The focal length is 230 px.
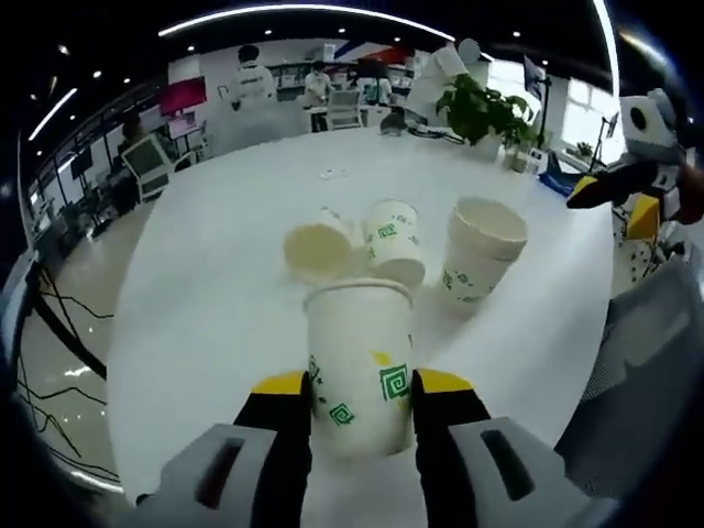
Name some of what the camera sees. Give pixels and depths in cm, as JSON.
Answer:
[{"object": "white table", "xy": [209, 297], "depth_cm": 24.1}]

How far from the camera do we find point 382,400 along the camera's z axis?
89 mm

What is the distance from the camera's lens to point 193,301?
0.771 ft

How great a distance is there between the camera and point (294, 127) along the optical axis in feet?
3.010

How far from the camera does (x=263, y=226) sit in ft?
1.163

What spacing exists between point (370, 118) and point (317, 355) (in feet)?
11.163

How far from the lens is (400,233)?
230 millimetres

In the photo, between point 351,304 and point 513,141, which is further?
point 513,141

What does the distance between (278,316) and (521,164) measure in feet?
2.930

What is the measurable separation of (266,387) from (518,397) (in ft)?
0.678

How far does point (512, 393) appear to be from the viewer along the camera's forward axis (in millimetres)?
153

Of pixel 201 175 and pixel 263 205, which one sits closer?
pixel 263 205

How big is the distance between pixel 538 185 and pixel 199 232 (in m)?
0.943

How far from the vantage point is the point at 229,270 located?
0.277 metres

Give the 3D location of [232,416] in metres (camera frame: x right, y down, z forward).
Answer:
(-0.105, 0.126, 0.145)

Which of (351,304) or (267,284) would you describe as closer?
(351,304)

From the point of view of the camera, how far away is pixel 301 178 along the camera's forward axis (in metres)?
0.505

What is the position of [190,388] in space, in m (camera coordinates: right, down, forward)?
(-0.159, 0.117, 0.157)
